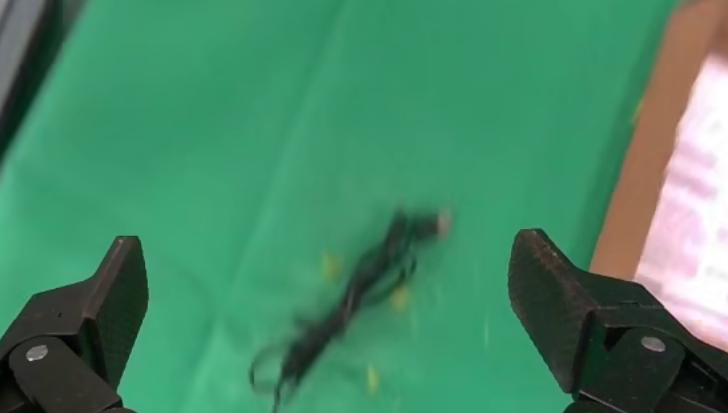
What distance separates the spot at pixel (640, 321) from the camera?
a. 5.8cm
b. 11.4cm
b. 11.4cm
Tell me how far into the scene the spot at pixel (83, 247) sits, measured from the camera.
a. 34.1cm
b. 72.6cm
a. 34.1cm
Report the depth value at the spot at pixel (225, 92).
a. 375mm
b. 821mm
a. 375mm
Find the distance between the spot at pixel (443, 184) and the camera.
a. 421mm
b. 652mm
a. 421mm
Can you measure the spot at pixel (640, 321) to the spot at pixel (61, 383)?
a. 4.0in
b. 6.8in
a. 4.0in
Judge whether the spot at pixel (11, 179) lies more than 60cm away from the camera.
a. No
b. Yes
a. No
